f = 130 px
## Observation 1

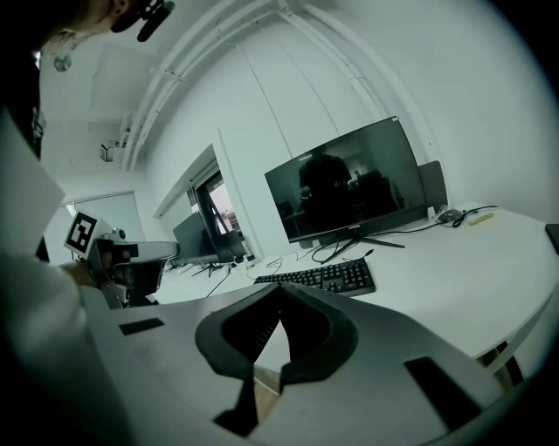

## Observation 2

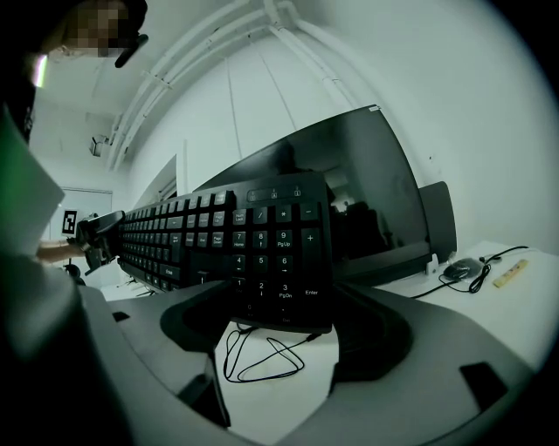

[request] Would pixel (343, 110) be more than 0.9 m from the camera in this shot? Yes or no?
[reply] no
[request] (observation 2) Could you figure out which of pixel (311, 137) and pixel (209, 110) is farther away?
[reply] pixel (209, 110)
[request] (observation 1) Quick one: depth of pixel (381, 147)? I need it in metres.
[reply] 0.384 m
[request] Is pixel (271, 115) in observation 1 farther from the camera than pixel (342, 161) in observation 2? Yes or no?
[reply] yes
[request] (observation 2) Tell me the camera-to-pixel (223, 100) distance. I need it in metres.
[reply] 0.706 m
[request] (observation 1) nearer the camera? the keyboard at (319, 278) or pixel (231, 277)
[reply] the keyboard at (319, 278)
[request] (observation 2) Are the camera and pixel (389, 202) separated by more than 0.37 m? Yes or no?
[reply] no
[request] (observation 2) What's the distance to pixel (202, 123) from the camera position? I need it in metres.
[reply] 0.766 m
